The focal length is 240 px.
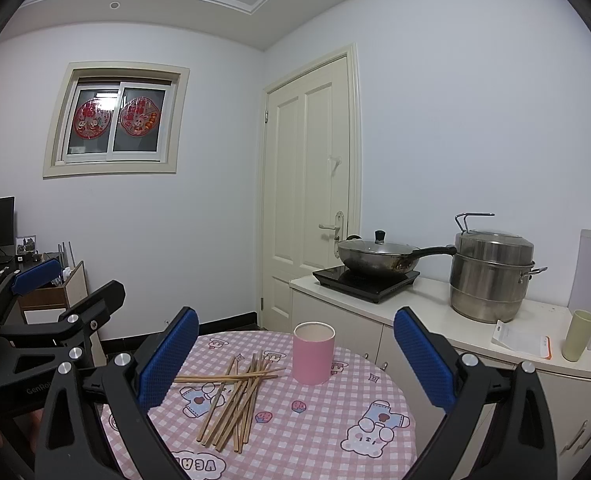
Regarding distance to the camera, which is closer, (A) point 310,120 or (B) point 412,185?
(B) point 412,185

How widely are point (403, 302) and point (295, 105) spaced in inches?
53.03

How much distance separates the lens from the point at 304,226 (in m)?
1.462

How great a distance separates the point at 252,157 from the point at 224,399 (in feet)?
5.572

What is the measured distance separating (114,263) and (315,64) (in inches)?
70.10

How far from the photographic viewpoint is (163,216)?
1.425m

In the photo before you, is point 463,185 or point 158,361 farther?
point 463,185

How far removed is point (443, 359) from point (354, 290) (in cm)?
64.1

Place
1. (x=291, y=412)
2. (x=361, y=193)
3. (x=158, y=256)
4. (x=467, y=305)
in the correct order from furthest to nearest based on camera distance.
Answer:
(x=158, y=256) → (x=361, y=193) → (x=467, y=305) → (x=291, y=412)

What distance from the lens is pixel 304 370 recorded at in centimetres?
40.2

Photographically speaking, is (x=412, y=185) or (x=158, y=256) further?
(x=158, y=256)

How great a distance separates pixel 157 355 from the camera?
7.1 centimetres

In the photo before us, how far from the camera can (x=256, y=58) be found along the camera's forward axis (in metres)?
1.616

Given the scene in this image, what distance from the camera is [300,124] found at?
1.402 m

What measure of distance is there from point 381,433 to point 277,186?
5.025 feet

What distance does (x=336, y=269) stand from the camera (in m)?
0.863

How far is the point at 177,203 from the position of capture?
1.475 metres

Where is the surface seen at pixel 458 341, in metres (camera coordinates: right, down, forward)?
(0.356, 0.223, 0.411)

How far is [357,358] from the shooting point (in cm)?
48.9

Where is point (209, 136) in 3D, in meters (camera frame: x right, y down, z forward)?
(-0.607, -0.732, 1.533)

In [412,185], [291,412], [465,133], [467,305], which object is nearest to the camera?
[291,412]

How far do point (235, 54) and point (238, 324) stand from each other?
2.230 m

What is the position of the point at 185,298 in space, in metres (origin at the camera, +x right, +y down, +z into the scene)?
(-0.787, 0.419, 1.592)
